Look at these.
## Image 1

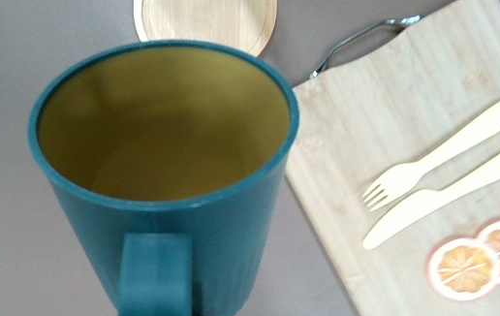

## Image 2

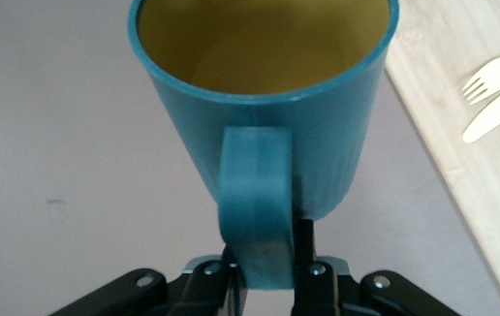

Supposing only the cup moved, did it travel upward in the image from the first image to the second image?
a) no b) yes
b) yes

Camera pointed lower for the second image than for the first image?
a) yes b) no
a) yes

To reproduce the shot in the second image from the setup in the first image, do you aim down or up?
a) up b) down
b) down

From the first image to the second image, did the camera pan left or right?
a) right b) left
b) left

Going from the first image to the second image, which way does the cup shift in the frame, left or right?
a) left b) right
b) right

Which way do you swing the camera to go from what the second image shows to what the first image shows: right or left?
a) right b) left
a) right

